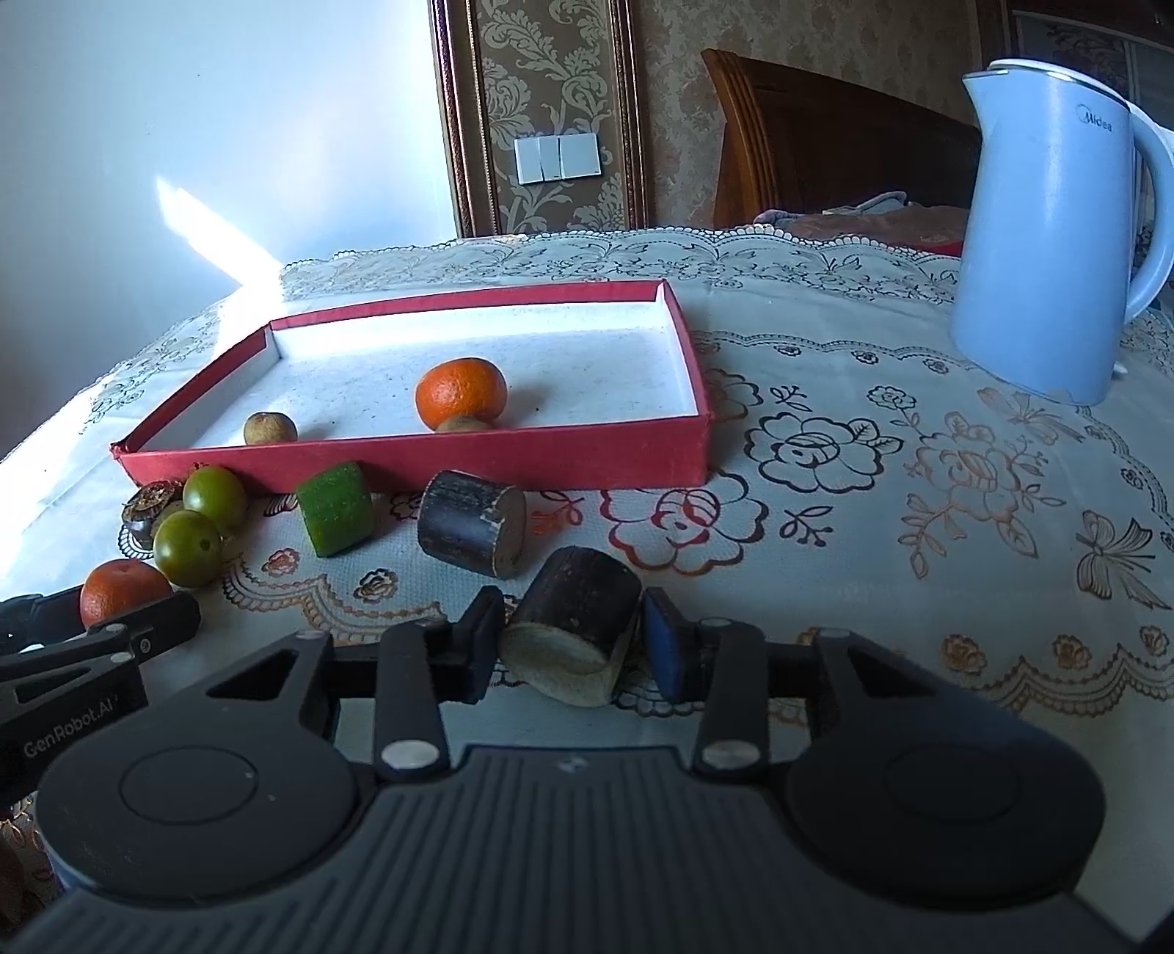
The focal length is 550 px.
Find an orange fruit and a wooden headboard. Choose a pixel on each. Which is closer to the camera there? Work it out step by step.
Orange fruit: pixel (467, 385), depth ≈ 24.2 cm
Wooden headboard: pixel (808, 140), depth ≈ 110.3 cm
Comparison: 24.2 < 110.3
Closer to the camera: orange fruit
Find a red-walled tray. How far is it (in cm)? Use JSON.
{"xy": [609, 405], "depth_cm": 28.5}
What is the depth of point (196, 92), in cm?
60.6
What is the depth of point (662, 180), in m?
1.097
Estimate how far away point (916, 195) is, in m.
1.381
